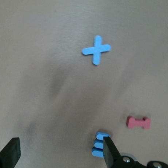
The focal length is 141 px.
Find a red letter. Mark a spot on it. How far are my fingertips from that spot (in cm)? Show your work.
Where the fingertips would meet: at (61, 139), depth ≈ 16.4 cm
Red letter: at (138, 122), depth ≈ 20.2 cm
Ahead = object depth - fingertip depth = 20.2 - 16.4 = 3.8 cm
Right of the fingertips ≈ 10.9 cm
Down from the fingertips ≈ -1.0 cm
Total distance = √(ahead² + right² + down²) = √(3.8² + 10.9² + (-1.0)²) = 11.6 cm
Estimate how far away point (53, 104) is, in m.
0.205
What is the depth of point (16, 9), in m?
0.183
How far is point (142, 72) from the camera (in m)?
0.196
